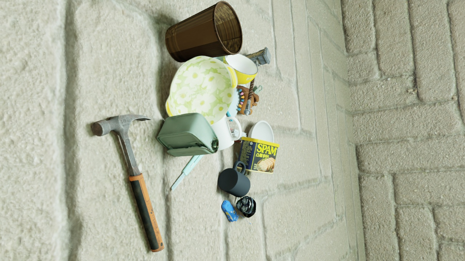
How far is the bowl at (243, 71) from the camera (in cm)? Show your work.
Endpoints: (231, 55), (249, 83)
Physical span ≈ 10.7 cm
Span in pixels = √((249 − 231)² + (83 − 55)²) = 33 px
Focal length ≈ 330 px
Depth = focal length × physical span ÷ span in pixels = 330 × 10.7 ÷ 33 = 107.0 cm
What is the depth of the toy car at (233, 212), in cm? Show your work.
Endpoints: (224, 200), (241, 218)
Physical span ≈ 7.7 cm
Span in pixels = √((241 − 224)² + (218 − 200)²) = 25 px
Depth = focal length × physical span ÷ span in pixels = 330 × 7.7 ÷ 25 = 101.6 cm
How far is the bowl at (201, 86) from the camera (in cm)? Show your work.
Endpoints: (203, 55), (188, 113)
Physical span ≈ 15.8 cm
Span in pixels = √((203 − 188)² + (113 − 55)²) = 60 px
Depth = focal length × physical span ÷ span in pixels = 330 × 15.8 ÷ 60 = 86.9 cm
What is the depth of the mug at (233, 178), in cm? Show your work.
Endpoints: (237, 160), (237, 197)
Physical span ≈ 11.2 cm
Span in pixels = 197 − 160 = 37 px
Depth = focal length × physical span ÷ span in pixels = 330 × 11.2 ÷ 37 = 99.9 cm
